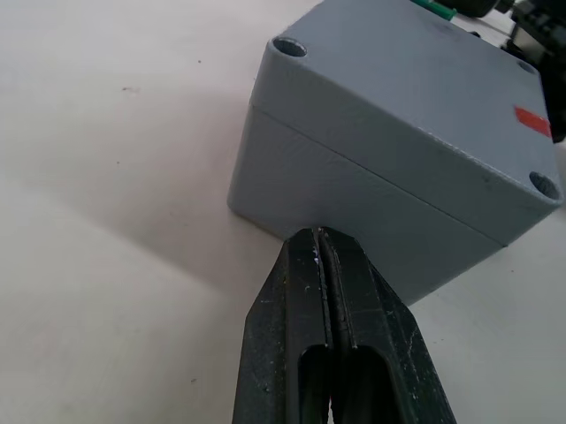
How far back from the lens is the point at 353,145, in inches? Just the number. 3.0
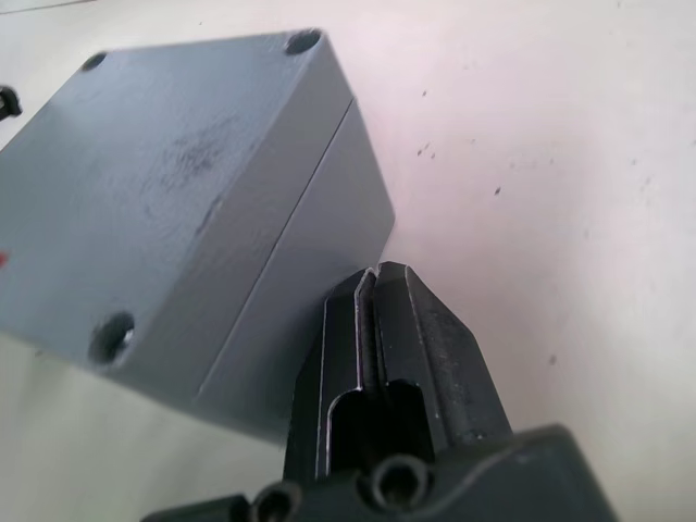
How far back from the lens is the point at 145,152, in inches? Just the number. 3.3
